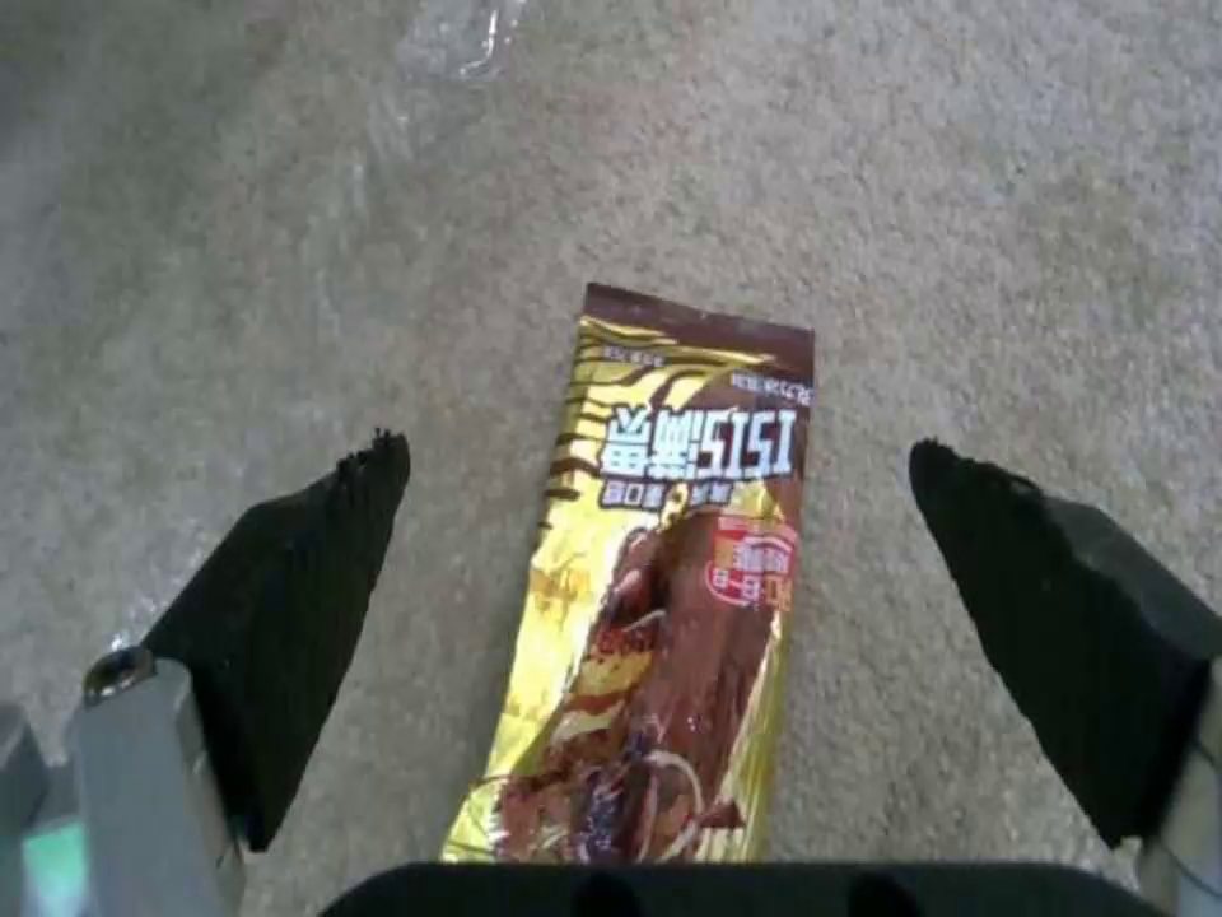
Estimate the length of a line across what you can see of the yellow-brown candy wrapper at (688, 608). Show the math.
Real size ≈ 7.1 cm
Endpoints: (530, 574), (788, 630)
Apparent size = √((788 − 530)² + (630 − 574)²) = 264 px
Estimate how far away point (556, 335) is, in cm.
21.6
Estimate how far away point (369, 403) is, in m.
0.21
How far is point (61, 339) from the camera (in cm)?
22.9
